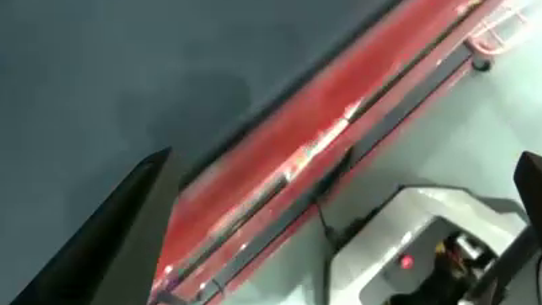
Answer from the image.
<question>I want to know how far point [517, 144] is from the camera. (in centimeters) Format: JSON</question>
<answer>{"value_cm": 119.7}</answer>
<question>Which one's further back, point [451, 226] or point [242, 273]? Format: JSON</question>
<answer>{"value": "point [242, 273]"}</answer>
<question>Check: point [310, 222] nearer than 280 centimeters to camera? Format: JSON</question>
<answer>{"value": true}</answer>
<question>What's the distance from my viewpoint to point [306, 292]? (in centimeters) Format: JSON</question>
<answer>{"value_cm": 114.5}</answer>
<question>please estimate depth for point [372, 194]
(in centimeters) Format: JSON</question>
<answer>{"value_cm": 117.3}</answer>
